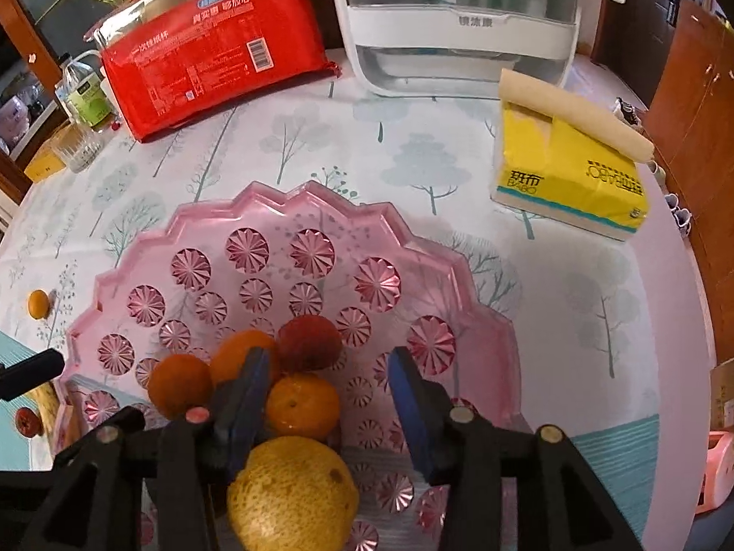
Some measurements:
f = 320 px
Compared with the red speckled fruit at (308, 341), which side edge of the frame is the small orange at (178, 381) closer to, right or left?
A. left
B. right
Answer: A.
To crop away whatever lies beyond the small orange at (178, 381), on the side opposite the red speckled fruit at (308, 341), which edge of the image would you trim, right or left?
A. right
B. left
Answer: B.
